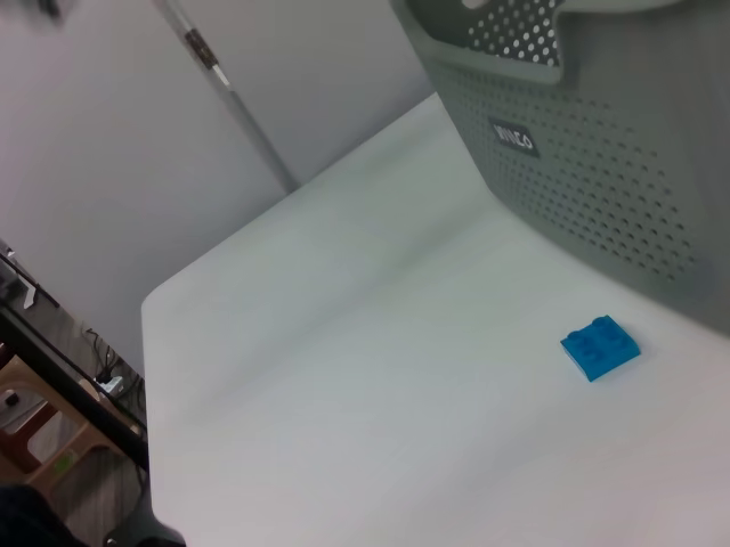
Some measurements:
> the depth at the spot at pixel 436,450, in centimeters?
40.0 cm
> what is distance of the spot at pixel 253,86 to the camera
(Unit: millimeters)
778 mm
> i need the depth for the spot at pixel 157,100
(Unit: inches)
29.6 in
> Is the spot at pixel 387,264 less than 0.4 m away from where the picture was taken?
No
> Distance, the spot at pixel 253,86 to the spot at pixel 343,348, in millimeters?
387 mm
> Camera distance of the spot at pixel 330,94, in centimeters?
81.1 cm
